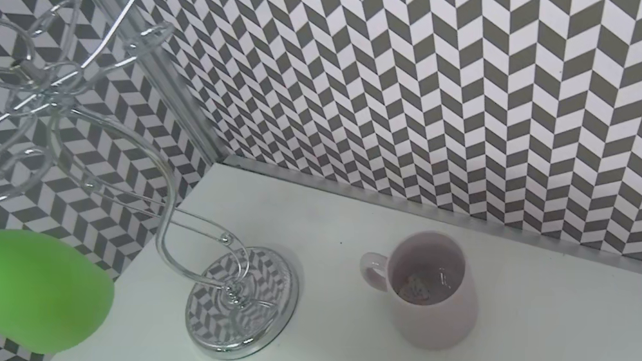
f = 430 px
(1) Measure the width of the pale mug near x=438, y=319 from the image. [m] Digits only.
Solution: 0.097
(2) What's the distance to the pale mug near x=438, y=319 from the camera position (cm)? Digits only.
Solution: 45.2
